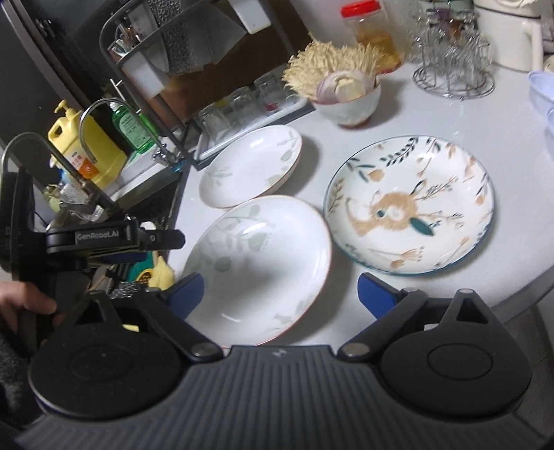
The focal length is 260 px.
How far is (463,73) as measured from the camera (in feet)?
0.92

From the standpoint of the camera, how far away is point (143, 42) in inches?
12.67

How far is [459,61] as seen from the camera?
0.27 meters

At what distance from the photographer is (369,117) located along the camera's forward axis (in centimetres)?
38.5

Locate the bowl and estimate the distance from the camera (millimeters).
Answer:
(350, 104), 322 millimeters

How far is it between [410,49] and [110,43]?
0.57 meters

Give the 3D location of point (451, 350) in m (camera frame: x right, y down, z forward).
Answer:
(0.043, 0.035, 0.048)

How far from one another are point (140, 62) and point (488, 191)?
21.44 inches

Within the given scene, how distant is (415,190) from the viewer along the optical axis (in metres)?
0.25

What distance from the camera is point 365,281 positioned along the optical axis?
123 millimetres

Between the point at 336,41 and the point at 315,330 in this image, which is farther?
the point at 336,41

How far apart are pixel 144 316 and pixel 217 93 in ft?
1.75

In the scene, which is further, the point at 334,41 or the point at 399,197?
the point at 334,41

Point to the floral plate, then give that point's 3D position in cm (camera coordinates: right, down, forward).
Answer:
(409, 204), at (13.6, -1.0, 24.9)

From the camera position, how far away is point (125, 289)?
1.530ft

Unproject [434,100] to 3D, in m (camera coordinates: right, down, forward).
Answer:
(0.258, -0.193, 0.345)

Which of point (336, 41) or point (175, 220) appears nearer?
point (175, 220)

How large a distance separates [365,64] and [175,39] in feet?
1.06

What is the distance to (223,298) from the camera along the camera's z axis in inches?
11.13
